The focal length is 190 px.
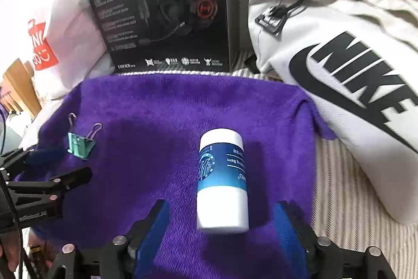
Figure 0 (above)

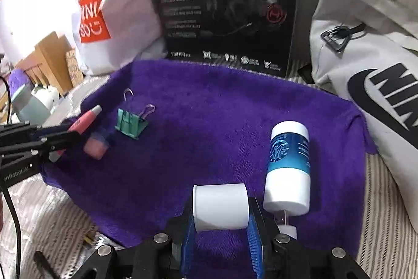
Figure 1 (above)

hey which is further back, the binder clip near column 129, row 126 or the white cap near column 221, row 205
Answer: binder clip
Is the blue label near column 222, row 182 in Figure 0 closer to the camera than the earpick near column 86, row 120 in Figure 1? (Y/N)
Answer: Y.
